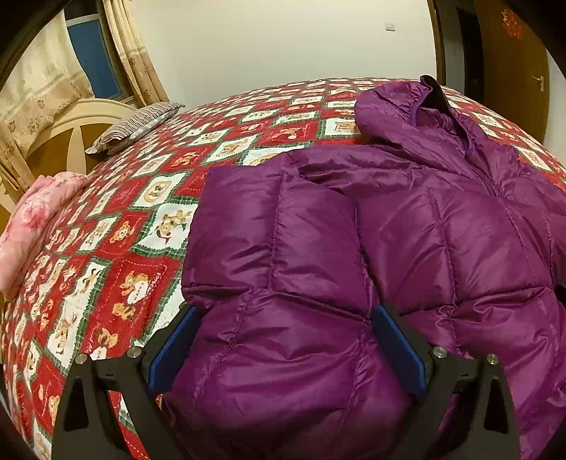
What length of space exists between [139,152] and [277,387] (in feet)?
2.592

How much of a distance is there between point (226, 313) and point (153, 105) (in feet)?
4.915

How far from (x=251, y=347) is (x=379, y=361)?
5.9 cm

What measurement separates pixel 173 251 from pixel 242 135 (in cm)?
26.7

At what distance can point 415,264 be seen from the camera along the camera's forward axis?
4.22 inches

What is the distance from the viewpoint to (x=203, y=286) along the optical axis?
0.356ft

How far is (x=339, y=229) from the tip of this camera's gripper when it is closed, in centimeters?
5.6

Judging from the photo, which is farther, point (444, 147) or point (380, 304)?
point (444, 147)

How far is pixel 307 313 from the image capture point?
0.098 meters

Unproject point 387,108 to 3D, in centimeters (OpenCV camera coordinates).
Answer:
(13.1, -17.4, 21.7)

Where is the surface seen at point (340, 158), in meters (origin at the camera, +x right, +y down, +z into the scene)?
(0.046, -0.071, 0.168)

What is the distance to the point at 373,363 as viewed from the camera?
0.085m

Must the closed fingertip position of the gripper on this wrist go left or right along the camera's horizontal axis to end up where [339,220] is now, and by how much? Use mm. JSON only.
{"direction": "right", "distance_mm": 35}

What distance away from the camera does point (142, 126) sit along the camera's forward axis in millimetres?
866

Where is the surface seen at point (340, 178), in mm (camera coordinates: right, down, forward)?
(43, -51, 160)

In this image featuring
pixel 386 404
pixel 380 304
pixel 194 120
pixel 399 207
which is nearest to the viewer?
pixel 386 404

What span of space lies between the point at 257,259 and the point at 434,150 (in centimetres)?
18.9

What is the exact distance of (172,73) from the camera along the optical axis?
4.495 ft

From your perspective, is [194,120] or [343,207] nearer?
[343,207]

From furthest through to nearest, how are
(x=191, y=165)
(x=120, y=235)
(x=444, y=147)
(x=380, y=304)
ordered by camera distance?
(x=191, y=165) > (x=120, y=235) > (x=444, y=147) > (x=380, y=304)

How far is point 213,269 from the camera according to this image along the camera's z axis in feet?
0.365

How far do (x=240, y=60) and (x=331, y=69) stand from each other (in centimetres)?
78.6

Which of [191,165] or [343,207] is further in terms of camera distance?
[191,165]

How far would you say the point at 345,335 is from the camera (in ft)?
0.315

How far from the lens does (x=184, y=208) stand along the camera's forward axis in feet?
0.764

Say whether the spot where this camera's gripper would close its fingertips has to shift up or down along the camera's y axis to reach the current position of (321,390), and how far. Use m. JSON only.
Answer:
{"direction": "down", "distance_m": 0.026}

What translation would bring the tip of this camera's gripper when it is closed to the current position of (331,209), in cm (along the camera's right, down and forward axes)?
(3.1, -5.7, 0.9)
